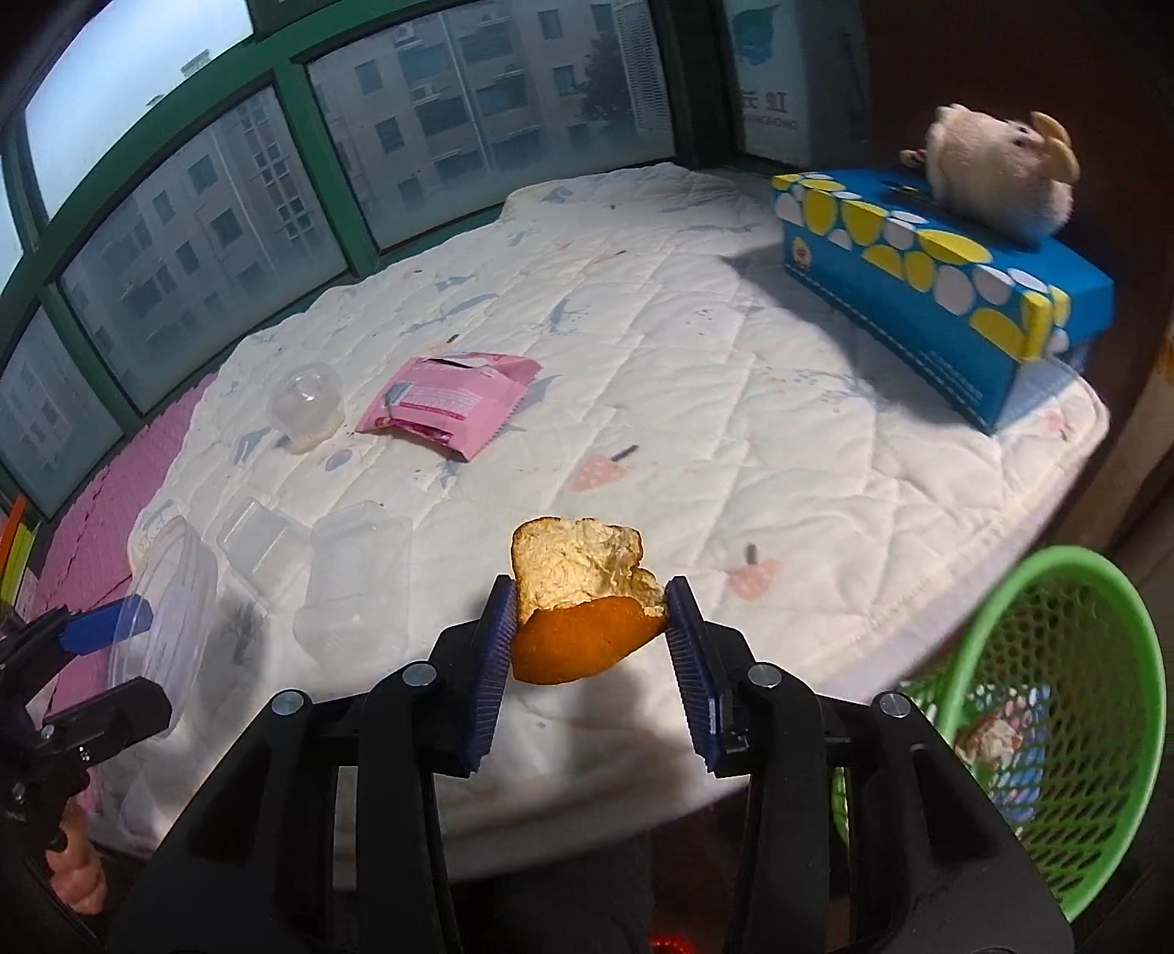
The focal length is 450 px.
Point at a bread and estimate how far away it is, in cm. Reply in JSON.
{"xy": [580, 610], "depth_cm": 10.5}
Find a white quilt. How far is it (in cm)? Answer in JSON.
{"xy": [698, 353], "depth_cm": 26.9}
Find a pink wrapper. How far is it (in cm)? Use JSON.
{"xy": [452, 401], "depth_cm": 25.8}
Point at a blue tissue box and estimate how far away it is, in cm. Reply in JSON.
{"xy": [947, 294], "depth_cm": 15.8}
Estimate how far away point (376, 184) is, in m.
0.539
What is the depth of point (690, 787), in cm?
12.5
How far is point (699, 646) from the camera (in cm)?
8.9
